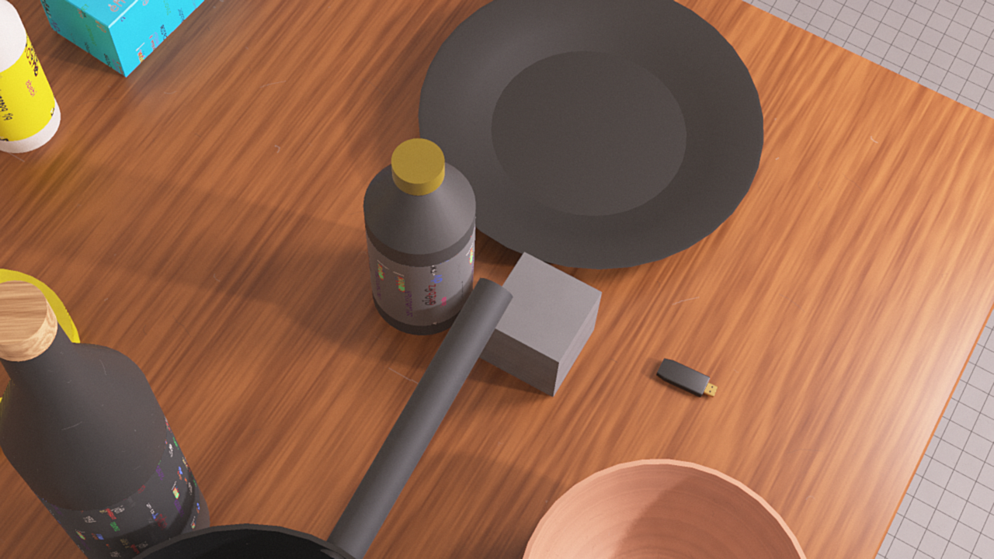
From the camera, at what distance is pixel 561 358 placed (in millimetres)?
859

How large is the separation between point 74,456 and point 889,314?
541 mm

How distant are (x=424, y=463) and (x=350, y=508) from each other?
13.9cm

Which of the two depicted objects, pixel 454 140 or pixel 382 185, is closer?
pixel 382 185

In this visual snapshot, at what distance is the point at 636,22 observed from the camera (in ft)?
3.375

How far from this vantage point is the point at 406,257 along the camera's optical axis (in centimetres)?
82.9

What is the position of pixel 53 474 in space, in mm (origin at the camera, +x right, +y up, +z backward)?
(-211, -93, -672)

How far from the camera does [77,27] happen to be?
993 millimetres

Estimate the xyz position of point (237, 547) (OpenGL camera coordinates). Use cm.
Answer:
(-14.2, -14.6, -76.9)

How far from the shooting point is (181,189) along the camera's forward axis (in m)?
0.969

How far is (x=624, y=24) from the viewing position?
1.029 metres

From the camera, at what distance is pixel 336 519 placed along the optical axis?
34.09 inches

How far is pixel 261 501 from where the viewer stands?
86.9 cm

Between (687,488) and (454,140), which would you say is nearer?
(687,488)

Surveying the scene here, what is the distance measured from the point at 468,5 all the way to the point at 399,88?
8.9 centimetres

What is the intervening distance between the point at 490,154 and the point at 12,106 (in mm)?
321

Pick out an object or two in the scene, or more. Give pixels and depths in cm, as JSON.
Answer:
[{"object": "block", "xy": [542, 324], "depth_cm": 86.9}, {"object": "plate", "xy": [595, 126], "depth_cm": 99.8}]

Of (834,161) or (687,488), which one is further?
(834,161)
